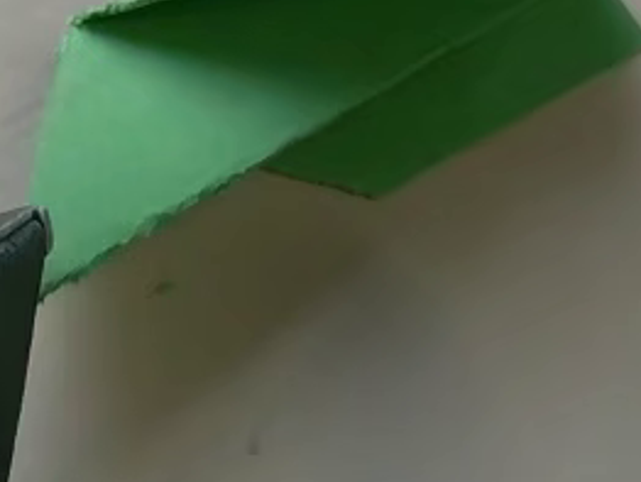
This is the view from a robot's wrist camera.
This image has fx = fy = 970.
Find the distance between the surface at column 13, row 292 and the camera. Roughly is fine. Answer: It's about 9cm away.
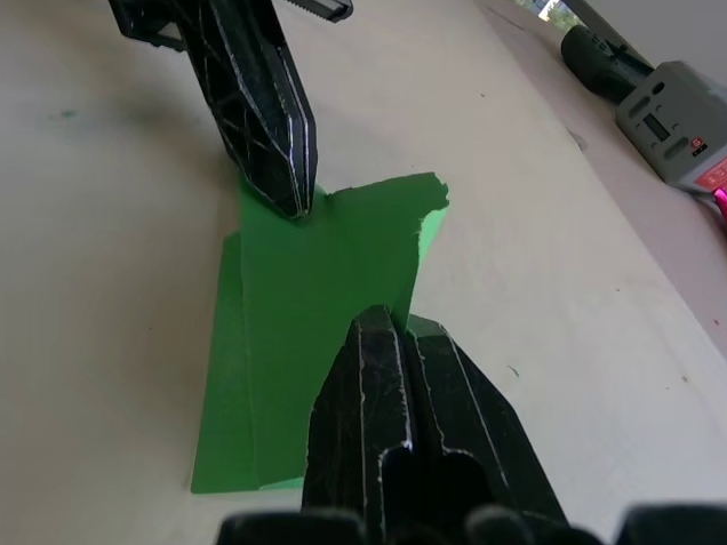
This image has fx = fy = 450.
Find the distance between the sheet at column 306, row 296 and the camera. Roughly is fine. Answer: It's about 13cm away.
